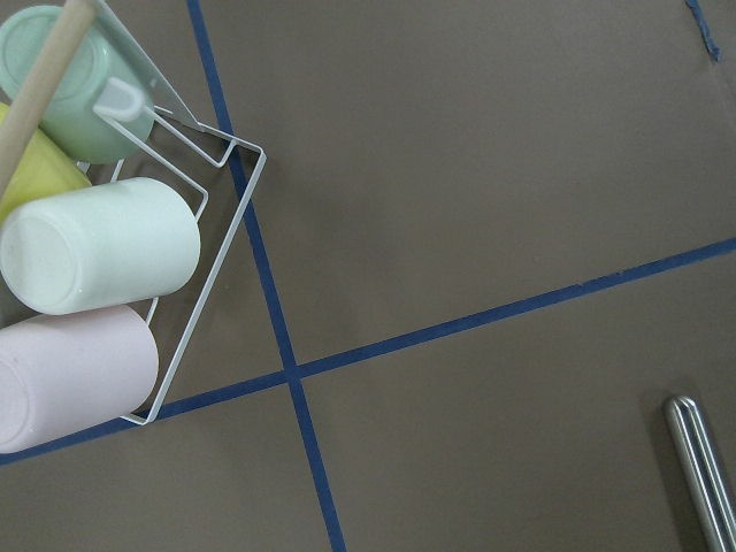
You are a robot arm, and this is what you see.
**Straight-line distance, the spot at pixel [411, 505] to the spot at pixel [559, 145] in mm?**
303 millimeters

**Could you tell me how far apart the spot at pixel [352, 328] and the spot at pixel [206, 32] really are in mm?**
271 millimeters

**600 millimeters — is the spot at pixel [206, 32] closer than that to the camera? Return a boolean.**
true

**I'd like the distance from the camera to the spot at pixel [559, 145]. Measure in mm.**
430 millimeters

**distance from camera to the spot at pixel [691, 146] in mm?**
430 millimeters

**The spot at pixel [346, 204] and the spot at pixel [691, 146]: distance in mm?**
282 millimeters

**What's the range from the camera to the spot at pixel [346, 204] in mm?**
424 millimeters

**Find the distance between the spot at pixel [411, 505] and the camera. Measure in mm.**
399 millimeters

